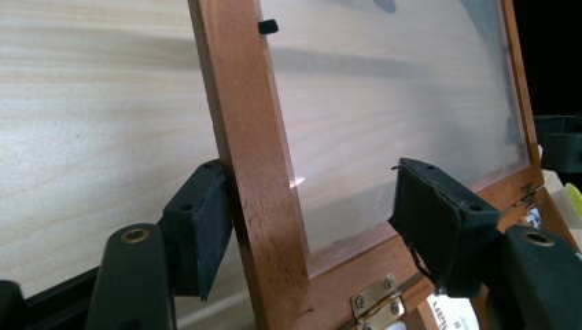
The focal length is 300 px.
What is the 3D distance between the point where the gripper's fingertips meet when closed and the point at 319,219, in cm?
6.0

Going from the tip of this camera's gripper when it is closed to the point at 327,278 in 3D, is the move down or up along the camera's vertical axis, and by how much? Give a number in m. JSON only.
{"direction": "down", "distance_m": 0.031}

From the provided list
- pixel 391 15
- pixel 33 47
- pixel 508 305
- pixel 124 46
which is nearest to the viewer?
pixel 508 305

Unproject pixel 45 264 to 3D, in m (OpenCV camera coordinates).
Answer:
(-0.084, 0.034, 0.101)

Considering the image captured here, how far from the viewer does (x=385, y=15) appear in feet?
1.028

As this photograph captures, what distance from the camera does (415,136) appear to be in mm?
257

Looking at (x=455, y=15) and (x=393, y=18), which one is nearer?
(x=393, y=18)

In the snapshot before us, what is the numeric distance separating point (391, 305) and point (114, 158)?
0.409 feet

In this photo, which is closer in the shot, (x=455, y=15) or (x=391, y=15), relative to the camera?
(x=391, y=15)

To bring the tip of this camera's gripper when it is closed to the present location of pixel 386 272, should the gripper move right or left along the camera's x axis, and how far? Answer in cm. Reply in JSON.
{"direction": "right", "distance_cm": 2.7}

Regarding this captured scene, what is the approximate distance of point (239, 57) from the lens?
3.04 inches

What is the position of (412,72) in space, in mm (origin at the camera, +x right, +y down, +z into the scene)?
(122, -94, 300)

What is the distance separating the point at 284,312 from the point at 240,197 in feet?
0.103

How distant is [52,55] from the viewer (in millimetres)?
125

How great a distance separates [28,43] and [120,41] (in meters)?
0.035

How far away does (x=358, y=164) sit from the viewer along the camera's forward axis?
20.5cm

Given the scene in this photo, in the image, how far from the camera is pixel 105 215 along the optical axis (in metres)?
0.115

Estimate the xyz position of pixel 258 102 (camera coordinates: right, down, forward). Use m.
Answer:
(-0.009, -0.017, 0.079)

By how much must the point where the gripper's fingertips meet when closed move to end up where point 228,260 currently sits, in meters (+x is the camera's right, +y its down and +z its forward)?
(-0.037, 0.034, 0.017)

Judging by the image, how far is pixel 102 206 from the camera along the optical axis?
0.115 m

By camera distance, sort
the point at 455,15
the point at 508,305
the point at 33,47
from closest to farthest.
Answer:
1. the point at 508,305
2. the point at 33,47
3. the point at 455,15

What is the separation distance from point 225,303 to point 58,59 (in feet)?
0.413

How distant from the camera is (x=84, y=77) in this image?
5.09 inches

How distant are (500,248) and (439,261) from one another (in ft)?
0.043

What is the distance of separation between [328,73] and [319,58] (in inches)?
0.54

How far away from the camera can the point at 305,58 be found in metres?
0.216

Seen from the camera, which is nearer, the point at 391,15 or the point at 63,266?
the point at 63,266
